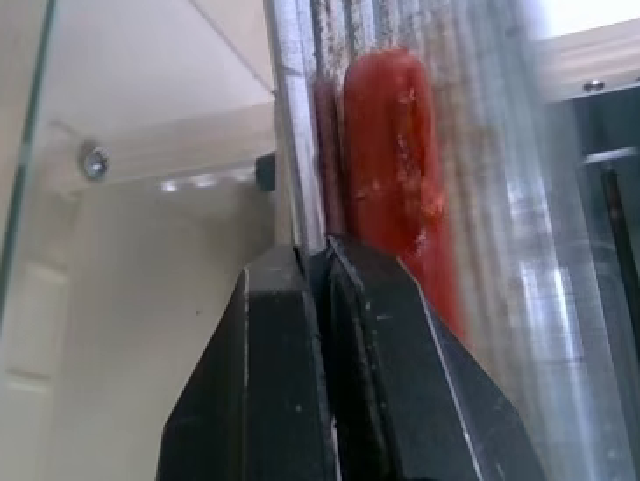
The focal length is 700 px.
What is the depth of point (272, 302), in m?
0.075
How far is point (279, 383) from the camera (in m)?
0.065
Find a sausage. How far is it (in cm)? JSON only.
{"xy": [393, 151], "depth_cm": 10.4}
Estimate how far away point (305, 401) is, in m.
0.064
